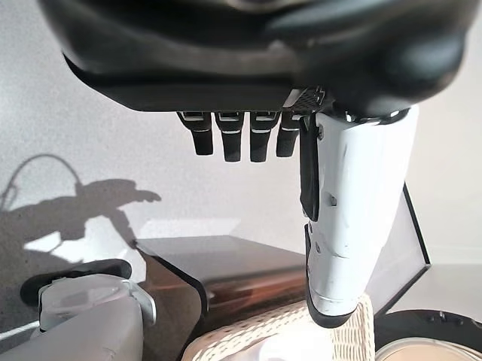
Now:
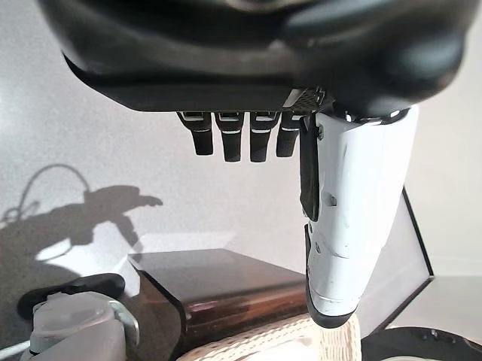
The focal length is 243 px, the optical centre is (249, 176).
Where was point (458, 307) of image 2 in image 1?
[455, 294]
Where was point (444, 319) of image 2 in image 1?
[442, 305]
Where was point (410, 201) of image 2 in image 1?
[410, 194]
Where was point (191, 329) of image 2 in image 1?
[212, 309]
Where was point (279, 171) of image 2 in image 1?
[283, 159]
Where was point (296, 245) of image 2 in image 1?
[299, 233]
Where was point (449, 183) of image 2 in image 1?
[447, 173]
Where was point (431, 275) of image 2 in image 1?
[427, 264]
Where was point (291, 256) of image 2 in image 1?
[295, 242]
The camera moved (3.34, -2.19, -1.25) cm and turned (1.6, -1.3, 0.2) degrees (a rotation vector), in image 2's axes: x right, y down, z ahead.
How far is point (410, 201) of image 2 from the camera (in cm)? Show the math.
Match in image 1: (410, 194)
Lens distortion: small
With the camera's turn undone = (410, 194) rotated by (-1.6, 1.3, -0.2) degrees = (419, 201)
Parallax in x = 419 − 410 = 9 px, too small to triangulate
Depth by eye ≈ 146.8 cm
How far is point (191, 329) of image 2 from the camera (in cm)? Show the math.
Match in image 1: (212, 309)
Lens distortion: small
With the camera's turn undone = (212, 309) rotated by (-1.6, 1.3, -0.2) degrees = (218, 318)
Parallax in x = 218 − 191 = 27 px
Pixels from centre = 218 − 249 = -31 px
Depth = (focal length × move right − pixels from centre × move ahead) ÷ parallax = (243 × 3.34 − (-31) × (-1.25)) ÷ 27 = (811.62 − 38.75) ÷ 27 = 772.87 ÷ 27 = 28.6 cm
